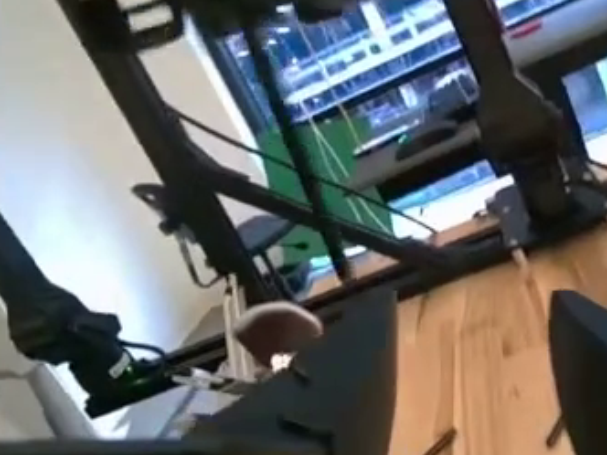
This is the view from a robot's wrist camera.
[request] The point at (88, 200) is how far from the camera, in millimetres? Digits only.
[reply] 3182
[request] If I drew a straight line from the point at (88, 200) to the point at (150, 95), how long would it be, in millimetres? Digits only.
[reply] 2667
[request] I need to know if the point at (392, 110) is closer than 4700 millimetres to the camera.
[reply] Yes.
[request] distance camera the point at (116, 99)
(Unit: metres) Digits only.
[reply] 0.662
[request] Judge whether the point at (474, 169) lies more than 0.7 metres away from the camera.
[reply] Yes.
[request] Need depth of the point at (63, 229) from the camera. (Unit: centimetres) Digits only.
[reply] 308.0
